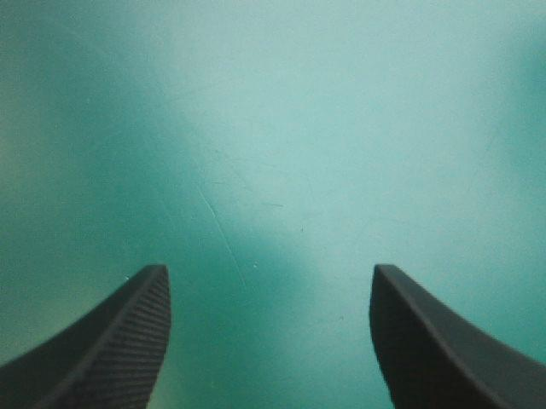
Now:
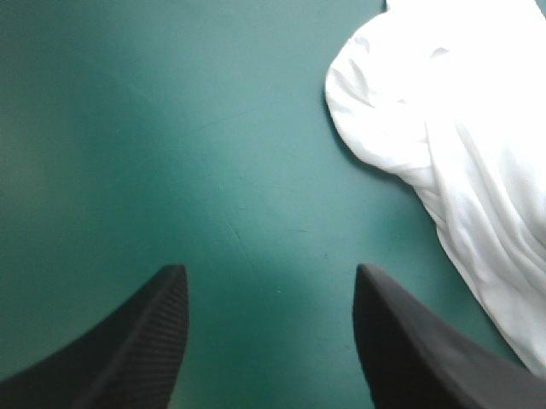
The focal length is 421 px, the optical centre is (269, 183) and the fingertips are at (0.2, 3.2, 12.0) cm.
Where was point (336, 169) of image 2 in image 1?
[314, 142]
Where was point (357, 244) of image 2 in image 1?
[334, 218]
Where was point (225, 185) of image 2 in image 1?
[201, 158]
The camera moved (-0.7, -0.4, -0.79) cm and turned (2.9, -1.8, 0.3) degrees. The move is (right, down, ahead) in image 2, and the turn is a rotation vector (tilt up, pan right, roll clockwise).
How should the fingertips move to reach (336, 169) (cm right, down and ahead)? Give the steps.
In image 1: (314, 142)
Lens distortion: small
Corrected for the turn = (314, 142) rotated by (-2.9, 1.8, -0.3) degrees = (327, 163)
Parallax in x = 327 - 336 = -9 px, too small to triangulate
Depth by eye ~ 31.1 cm
Right of the camera = (x - centre x) * depth / focal length = (336 - 269) * 31.1 / 421 = 4.9 cm
Down from the camera = (y - centre y) * depth / focal length = (169 - 183) * 31.1 / 421 = -1.0 cm
From the fingertips = (right, down, depth) - fingertips = (4.9, -1.0, 31.1) - (0.2, 3.2, 12.0) = (4.7, -4.2, 19.1) cm
Between the fingers? no
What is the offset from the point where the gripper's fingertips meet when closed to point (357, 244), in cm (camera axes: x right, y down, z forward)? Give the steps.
In image 1: (334, 218)
Lens distortion: small
Corrected for the turn = (334, 218) rotated by (-2.9, 1.8, -0.3) degrees = (348, 239)
Parallax in x = 348 - 357 = -9 px, too small to triangulate
Depth by eye ~ 30.0 cm
Right of the camera = (x - centre x) * depth / focal length = (357 - 269) * 30.0 / 421 = 6.3 cm
Down from the camera = (y - centre y) * depth / focal length = (244 - 183) * 30.0 / 421 = 4.3 cm
From the fingertips = (right, down, depth) - fingertips = (6.3, 4.3, 30.0) - (0.2, 3.2, 12.0) = (6.1, 1.1, 18.0) cm
Between the fingers? no
